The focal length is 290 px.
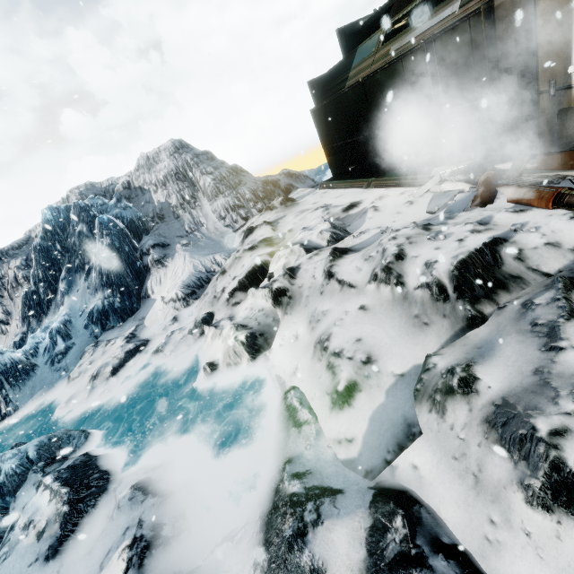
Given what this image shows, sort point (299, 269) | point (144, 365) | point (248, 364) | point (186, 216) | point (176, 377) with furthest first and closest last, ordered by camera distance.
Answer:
1. point (186, 216)
2. point (144, 365)
3. point (176, 377)
4. point (299, 269)
5. point (248, 364)

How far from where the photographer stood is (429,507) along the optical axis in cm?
268

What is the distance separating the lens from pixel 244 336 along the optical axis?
5738mm

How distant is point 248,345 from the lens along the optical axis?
5.70m

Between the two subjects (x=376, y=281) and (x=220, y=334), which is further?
(x=220, y=334)

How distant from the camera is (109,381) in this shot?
758cm

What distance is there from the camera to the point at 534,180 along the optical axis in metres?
4.96

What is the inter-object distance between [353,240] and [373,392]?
3853 millimetres

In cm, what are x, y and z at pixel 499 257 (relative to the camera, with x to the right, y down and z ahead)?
(275, -38, 373)

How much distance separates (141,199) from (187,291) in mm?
8750

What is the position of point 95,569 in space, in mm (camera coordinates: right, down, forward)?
(-2355, 3469, 3529)

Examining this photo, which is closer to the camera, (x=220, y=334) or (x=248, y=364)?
(x=248, y=364)

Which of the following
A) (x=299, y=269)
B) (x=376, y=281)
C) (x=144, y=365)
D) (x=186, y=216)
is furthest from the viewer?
(x=186, y=216)

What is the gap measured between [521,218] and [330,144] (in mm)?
8678

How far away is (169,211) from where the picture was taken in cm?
1426

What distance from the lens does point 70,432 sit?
19.2 ft

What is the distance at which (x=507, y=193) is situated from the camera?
4.81m

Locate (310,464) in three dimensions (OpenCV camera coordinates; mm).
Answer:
(283, 2111, 3420)

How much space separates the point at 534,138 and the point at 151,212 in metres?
14.7

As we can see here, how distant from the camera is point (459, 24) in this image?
5.38 m

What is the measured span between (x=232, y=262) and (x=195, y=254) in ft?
11.6

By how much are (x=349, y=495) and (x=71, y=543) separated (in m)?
4.02

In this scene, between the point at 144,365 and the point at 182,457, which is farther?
the point at 144,365
